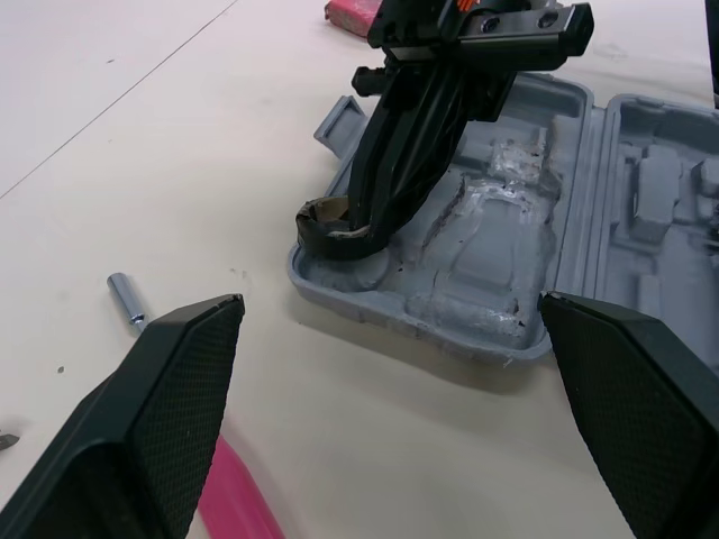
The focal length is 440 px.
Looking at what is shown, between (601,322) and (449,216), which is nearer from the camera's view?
(601,322)

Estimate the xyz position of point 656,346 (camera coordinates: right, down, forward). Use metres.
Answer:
(0.045, 0.012, 0.067)

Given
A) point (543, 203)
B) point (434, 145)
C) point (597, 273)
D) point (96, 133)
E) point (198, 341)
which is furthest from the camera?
point (96, 133)

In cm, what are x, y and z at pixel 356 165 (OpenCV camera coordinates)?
(0.0, -4.3, 18.5)

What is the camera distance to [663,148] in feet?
0.81

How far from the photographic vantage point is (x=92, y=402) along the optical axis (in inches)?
2.40

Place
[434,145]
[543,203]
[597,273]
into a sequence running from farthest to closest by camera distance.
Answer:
[543,203] > [597,273] > [434,145]

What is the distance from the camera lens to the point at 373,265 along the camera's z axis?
0.21m

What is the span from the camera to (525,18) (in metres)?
0.14

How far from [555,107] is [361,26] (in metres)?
0.18

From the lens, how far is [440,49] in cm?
15.9

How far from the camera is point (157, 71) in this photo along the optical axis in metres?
0.36

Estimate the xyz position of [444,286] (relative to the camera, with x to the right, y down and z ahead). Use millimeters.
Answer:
(40, 8, 207)

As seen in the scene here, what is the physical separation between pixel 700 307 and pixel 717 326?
10 mm

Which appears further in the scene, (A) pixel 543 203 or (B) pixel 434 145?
(A) pixel 543 203

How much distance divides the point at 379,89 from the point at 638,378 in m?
0.17

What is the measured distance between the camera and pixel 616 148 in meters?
0.24

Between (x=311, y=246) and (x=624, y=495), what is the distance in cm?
14.0

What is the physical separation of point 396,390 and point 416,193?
0.08 metres

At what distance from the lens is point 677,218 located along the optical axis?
8.78 inches

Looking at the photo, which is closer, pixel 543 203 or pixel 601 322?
pixel 601 322

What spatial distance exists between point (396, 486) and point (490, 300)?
89 mm

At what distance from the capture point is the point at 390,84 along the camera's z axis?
0.587 feet
